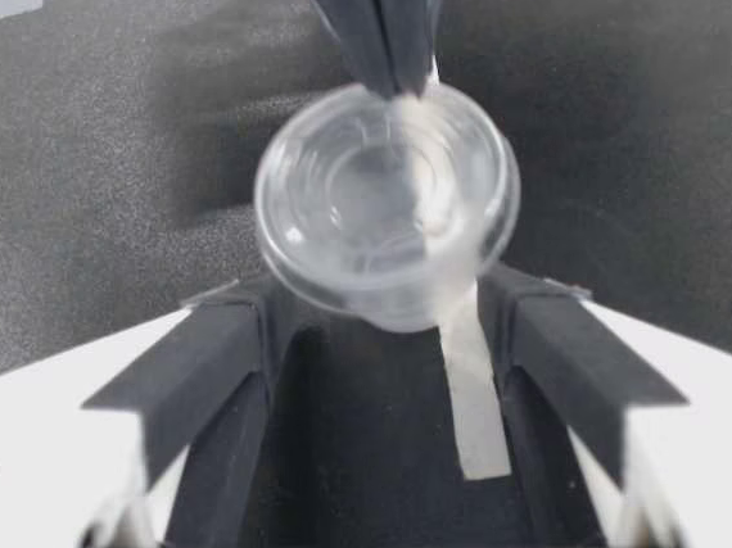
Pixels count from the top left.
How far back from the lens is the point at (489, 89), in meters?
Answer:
0.182
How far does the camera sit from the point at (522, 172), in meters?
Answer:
0.170
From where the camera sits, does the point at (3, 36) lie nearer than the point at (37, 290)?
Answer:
no
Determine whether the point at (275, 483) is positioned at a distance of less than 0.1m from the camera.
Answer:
no
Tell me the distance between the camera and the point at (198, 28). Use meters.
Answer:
0.205
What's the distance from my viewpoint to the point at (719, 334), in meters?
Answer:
0.146
